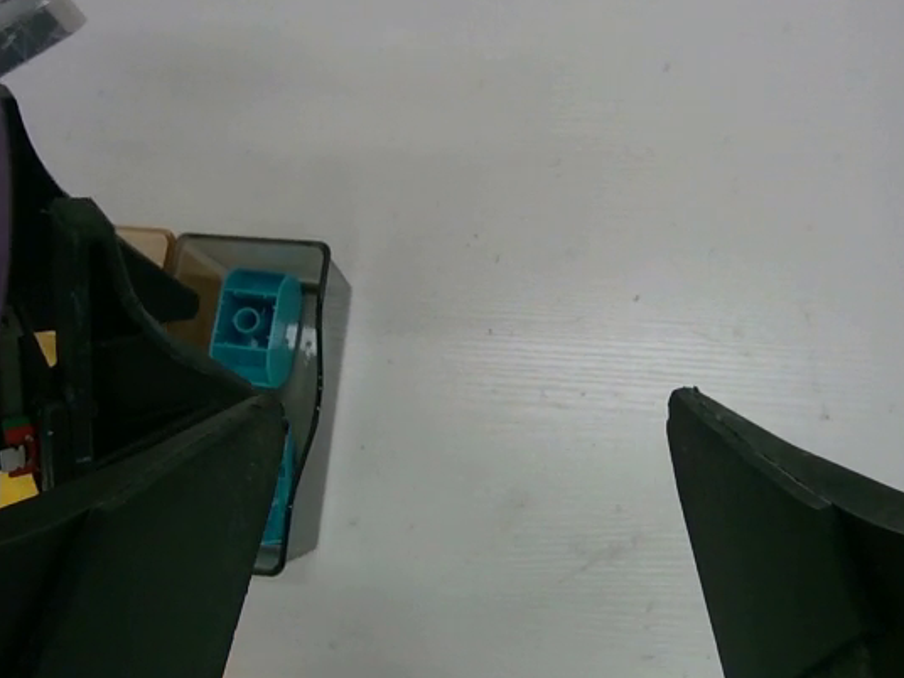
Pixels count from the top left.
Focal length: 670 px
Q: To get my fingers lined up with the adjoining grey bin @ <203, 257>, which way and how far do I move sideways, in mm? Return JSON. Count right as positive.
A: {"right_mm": -149}
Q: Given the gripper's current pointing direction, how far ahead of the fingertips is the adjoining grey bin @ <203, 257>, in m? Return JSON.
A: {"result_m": 0.170}
